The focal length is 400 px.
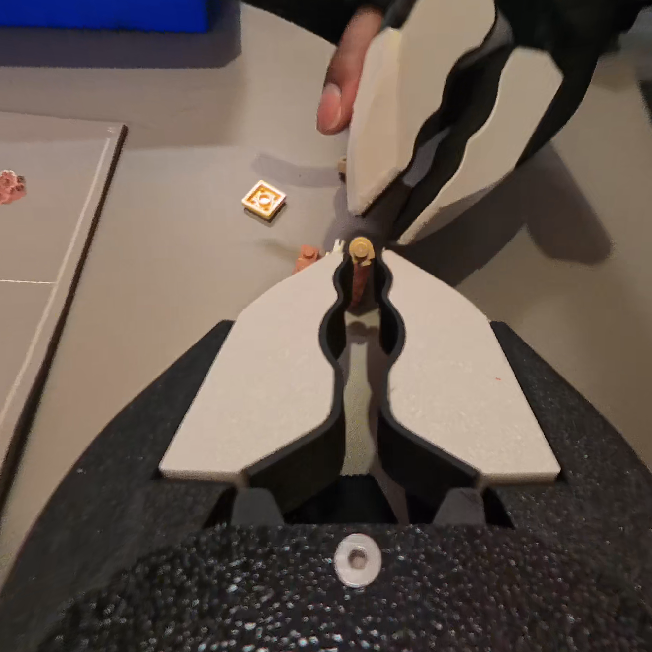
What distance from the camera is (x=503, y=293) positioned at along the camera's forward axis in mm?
190

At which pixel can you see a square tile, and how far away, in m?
(264, 200), 0.200 m

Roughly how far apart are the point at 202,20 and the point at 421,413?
273 mm

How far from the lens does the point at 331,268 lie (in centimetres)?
11.4

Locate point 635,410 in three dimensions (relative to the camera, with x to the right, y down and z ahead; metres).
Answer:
(0.143, 0.038, 0.173)

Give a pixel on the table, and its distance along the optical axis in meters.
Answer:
(177, 257), 0.191 meters

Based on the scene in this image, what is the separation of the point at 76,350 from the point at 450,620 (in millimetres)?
175

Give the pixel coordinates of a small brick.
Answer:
(306, 257)

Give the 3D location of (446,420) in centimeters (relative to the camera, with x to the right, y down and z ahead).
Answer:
(2.2, 1.6, 7.1)

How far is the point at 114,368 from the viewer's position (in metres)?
0.174

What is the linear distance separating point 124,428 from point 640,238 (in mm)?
258

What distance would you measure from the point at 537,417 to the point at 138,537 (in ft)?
0.215

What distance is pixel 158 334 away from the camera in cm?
17.9

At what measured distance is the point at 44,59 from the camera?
228 millimetres

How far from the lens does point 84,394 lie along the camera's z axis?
17.1 cm

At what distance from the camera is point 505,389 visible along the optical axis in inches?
2.97

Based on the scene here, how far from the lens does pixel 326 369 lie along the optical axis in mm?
83
